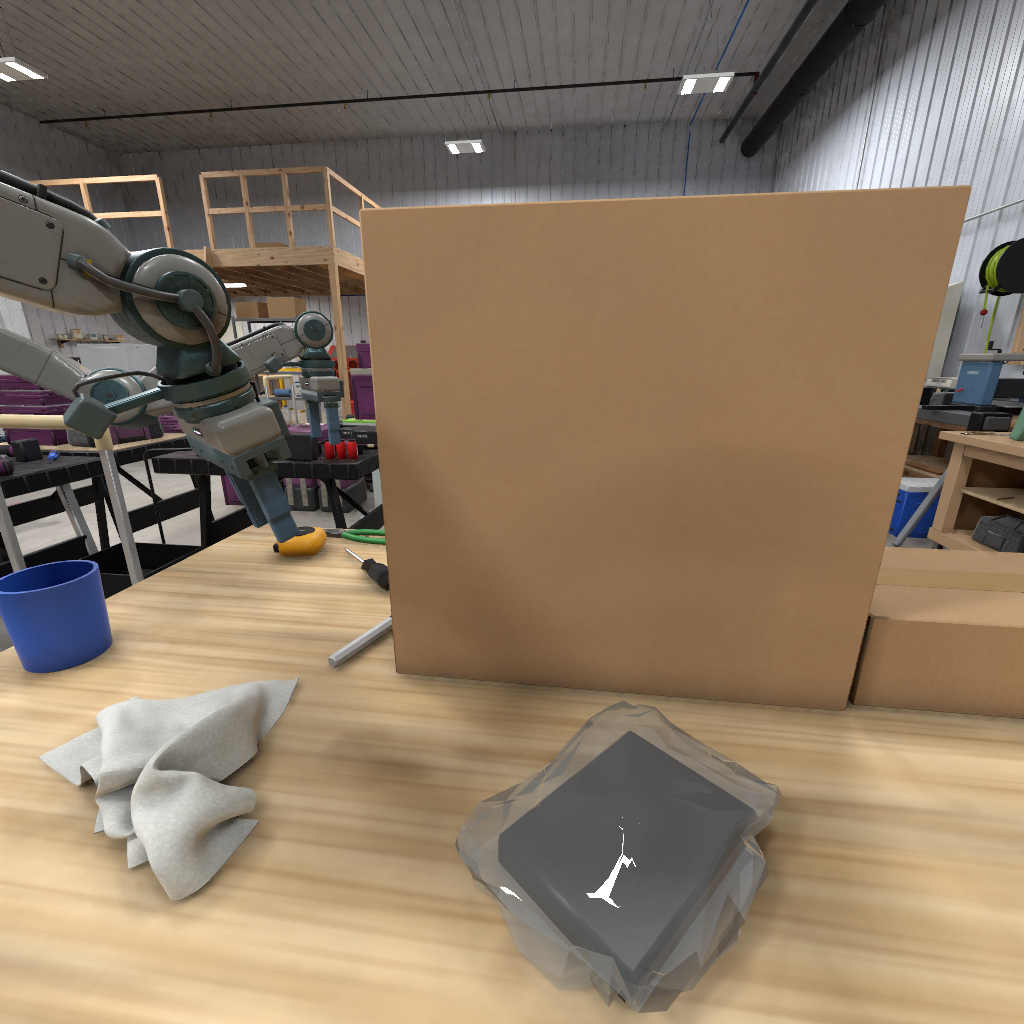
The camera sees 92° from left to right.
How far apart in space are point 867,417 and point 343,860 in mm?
521

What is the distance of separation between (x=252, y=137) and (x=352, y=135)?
2006 mm

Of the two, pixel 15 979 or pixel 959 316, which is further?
pixel 959 316

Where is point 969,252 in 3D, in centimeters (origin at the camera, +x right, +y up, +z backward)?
(408.5, 231.7, -440.0)

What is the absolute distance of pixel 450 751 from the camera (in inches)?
17.13

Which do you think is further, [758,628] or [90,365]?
[90,365]

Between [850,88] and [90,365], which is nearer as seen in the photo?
[90,365]

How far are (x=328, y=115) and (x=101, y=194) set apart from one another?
17.872 ft

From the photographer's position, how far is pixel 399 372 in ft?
1.45

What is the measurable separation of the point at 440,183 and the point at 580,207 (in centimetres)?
1146.2

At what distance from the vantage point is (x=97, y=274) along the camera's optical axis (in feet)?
1.06

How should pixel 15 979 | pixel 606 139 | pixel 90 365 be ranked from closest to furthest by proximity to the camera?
pixel 15 979 < pixel 90 365 < pixel 606 139

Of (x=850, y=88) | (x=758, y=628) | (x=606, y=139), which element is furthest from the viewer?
(x=606, y=139)

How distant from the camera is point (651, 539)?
0.46m

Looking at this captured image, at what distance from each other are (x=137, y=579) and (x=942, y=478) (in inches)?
161.17

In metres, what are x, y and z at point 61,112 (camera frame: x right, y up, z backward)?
(-7.999, 7.094, -8.750)

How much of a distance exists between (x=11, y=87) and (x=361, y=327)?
6226 mm

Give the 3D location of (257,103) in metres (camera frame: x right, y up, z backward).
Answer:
(-4.355, 6.991, -8.433)

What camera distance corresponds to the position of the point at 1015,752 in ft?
1.43

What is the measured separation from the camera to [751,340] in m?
0.40

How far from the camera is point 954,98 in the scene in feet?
15.35

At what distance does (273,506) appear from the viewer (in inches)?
18.01

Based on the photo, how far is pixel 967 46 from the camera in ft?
14.91
